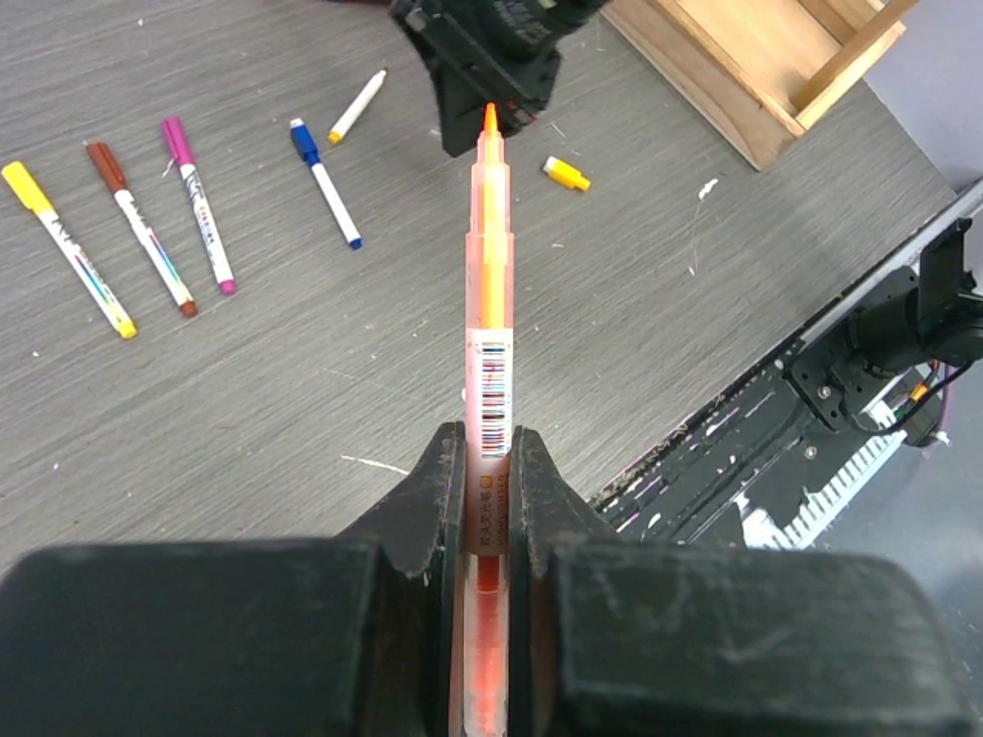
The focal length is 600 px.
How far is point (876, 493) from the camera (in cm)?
51.1
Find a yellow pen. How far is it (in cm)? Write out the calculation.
Pixel: (16, 172)
Opposite edges: (8, 164), (134, 334)
Size in the image = sqrt((134 - 8)^2 + (334 - 164)^2) = 212 px
Actual size ≈ 14.1 cm
Distance from the camera = focal length * actual size / size in the image = 600 * 14.1 / 212 = 39.9 cm
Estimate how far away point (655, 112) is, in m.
0.564
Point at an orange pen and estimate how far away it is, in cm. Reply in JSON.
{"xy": [489, 238], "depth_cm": 12.1}
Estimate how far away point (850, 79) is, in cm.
56.8
